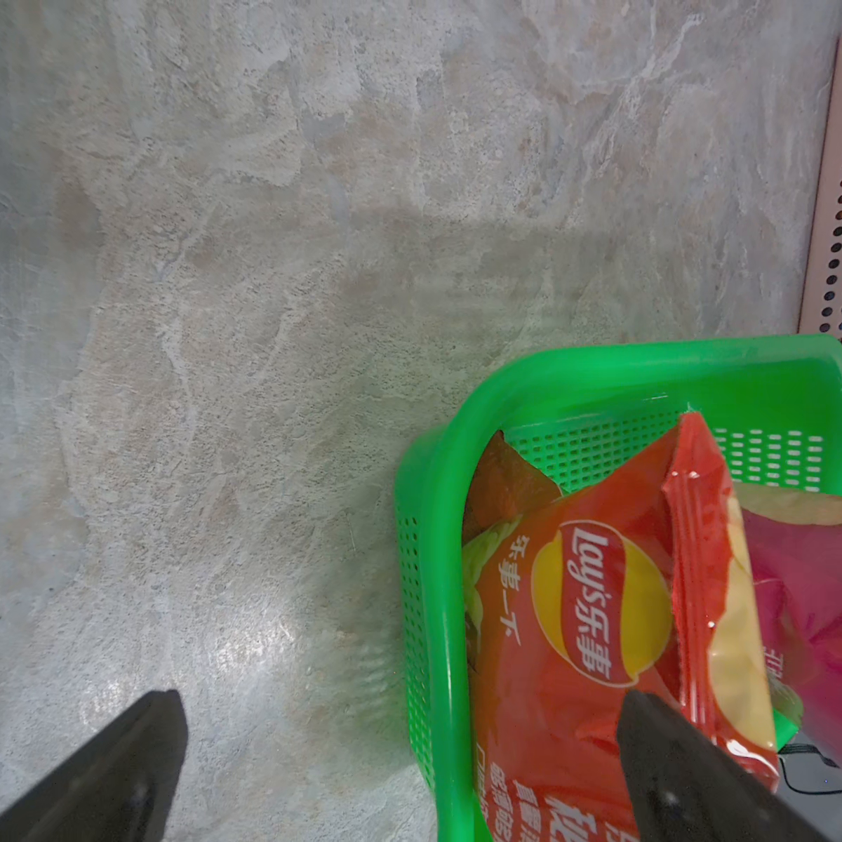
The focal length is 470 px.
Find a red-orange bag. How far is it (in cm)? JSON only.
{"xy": [569, 574], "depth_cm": 14.4}
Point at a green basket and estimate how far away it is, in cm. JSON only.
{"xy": [793, 433], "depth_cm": 36.0}
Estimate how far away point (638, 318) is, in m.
0.36
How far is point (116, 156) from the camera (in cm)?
18.7
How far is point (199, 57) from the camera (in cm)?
19.7
